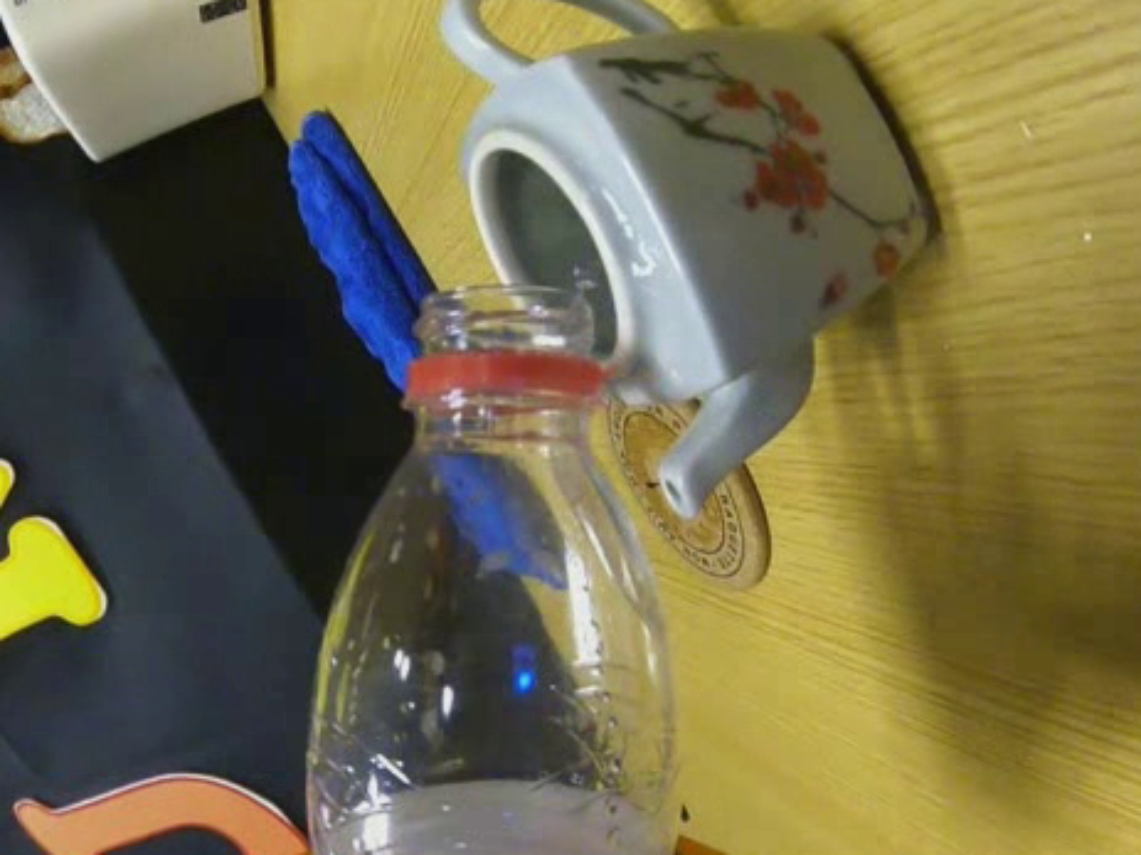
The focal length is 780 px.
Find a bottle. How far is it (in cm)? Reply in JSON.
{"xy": [496, 720], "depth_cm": 9.4}
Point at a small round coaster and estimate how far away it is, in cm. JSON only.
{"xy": [738, 572], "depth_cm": 31.7}
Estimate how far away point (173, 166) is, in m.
0.524
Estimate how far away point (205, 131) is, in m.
0.529
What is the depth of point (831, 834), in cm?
38.5
